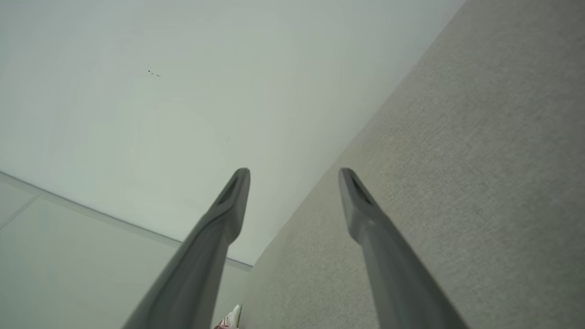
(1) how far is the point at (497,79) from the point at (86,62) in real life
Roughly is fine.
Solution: 89 centimeters
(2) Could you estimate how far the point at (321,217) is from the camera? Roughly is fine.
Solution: 40 centimeters
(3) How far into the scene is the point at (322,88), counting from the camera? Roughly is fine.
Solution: 58 centimeters
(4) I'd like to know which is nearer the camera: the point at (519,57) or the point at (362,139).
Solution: The point at (519,57)
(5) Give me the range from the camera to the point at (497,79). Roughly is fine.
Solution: 20 centimeters
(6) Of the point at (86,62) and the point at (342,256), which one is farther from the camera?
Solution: The point at (86,62)
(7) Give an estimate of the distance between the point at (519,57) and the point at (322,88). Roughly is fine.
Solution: 42 centimeters
